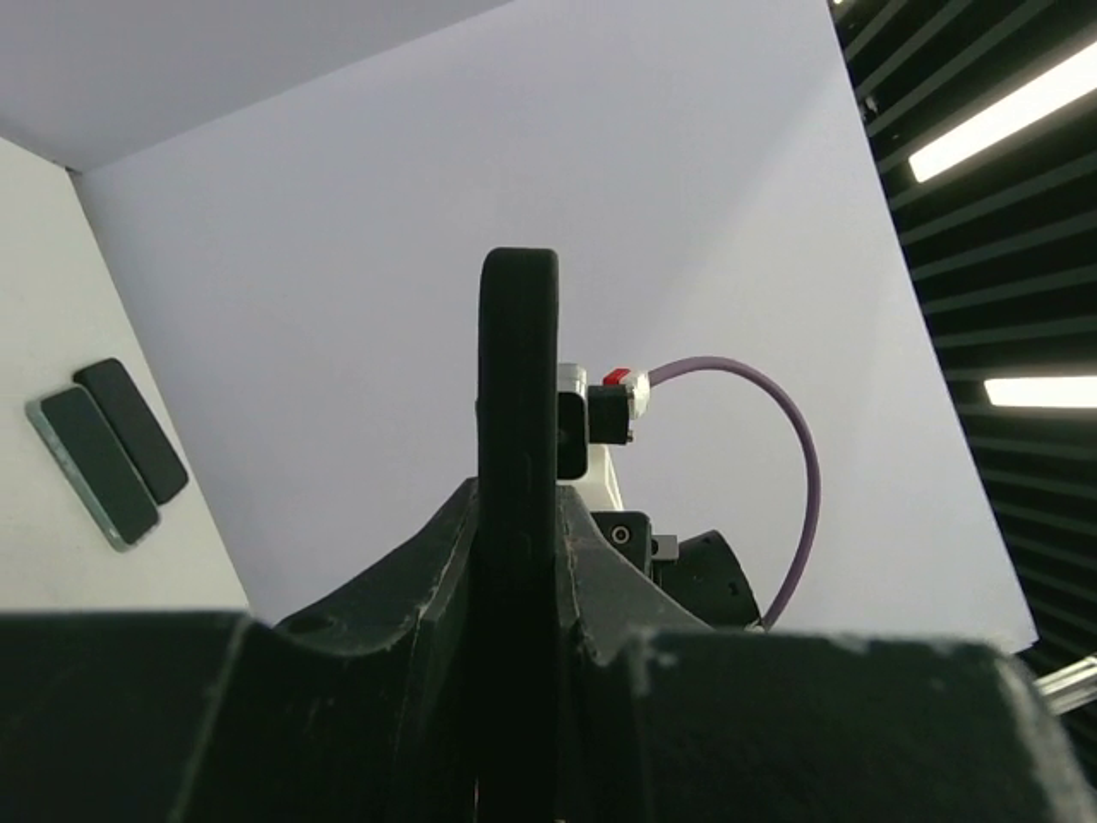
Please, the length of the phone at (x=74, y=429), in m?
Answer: Best guess, 0.145 m.
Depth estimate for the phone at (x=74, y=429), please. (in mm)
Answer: It's 579 mm away.
